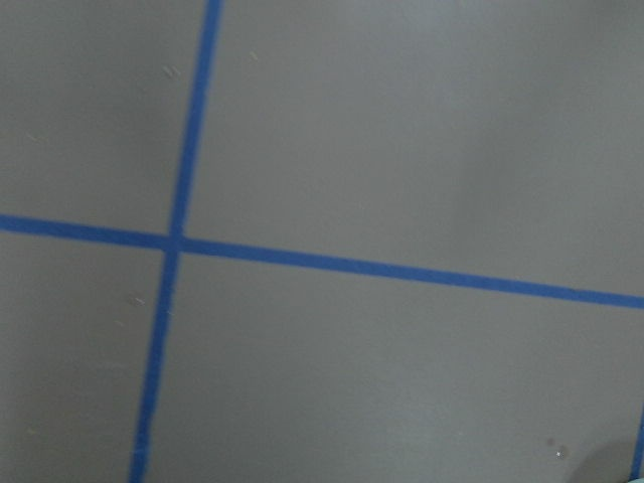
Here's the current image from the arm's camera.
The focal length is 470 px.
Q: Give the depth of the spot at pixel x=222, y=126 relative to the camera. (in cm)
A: about 30.0 centimeters
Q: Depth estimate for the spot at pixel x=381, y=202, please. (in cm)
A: about 32.7 centimeters
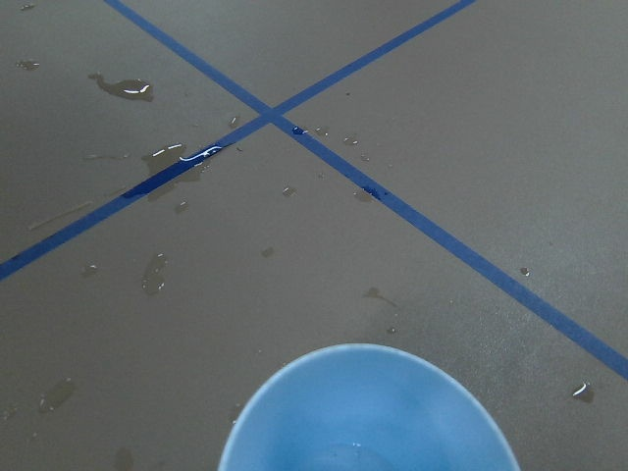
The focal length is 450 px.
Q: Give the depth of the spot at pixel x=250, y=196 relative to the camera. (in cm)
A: about 27.1 centimeters
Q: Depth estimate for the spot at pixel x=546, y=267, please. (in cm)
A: about 24.5 centimeters
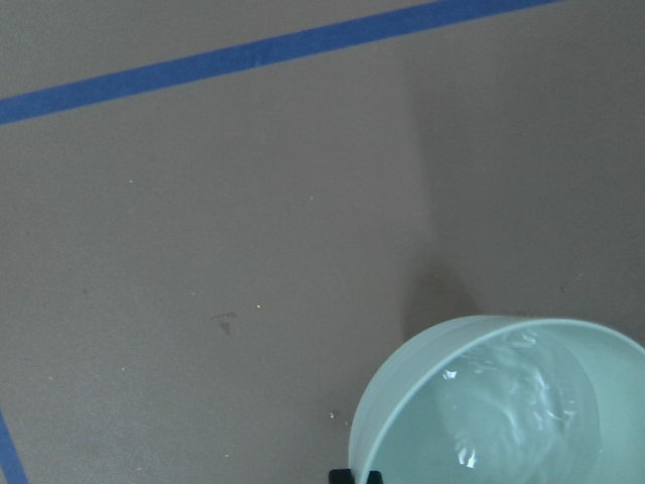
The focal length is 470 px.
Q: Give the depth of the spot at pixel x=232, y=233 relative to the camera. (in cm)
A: about 20.8 centimeters
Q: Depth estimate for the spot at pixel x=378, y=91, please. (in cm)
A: about 19.7 centimeters
